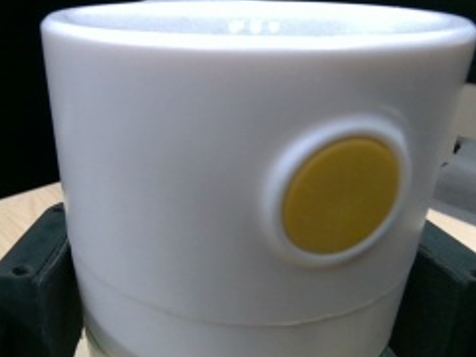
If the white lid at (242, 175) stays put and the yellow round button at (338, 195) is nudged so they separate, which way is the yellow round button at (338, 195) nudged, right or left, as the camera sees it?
right

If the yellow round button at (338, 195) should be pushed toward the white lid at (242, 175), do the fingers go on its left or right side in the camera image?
right

